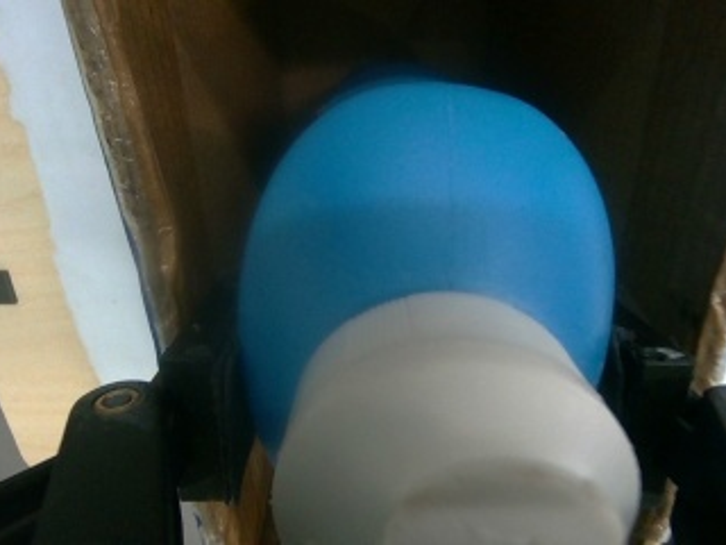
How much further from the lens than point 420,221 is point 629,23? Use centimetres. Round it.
With point 420,221 set to zero depth, point 629,23 sits at 4 cm.
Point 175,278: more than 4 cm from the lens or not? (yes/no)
yes
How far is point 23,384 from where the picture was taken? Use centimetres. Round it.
The depth of point 23,384 is 31 cm.
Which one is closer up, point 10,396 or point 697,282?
Of point 10,396 and point 697,282, the one in front from the camera's view is point 697,282.
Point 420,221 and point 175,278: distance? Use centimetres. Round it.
The direct distance between point 420,221 and point 175,278 works out to 4 cm.
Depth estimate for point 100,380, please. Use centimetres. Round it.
Point 100,380 has a depth from the camera of 29 cm.
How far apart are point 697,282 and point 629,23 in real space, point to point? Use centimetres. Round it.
Point 697,282 and point 629,23 sit about 6 cm from each other.
